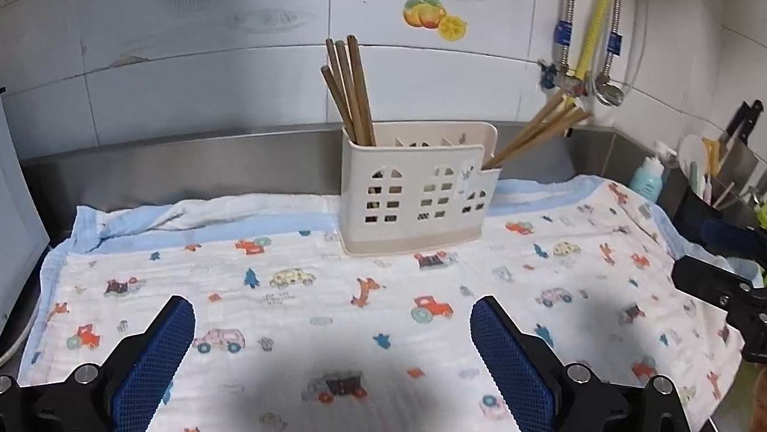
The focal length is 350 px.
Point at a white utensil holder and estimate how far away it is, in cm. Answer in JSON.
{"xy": [418, 191], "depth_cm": 37.2}
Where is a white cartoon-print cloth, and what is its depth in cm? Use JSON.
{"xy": [333, 414], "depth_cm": 24.6}
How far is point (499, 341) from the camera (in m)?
0.088
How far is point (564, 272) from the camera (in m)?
0.380
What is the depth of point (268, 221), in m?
0.454
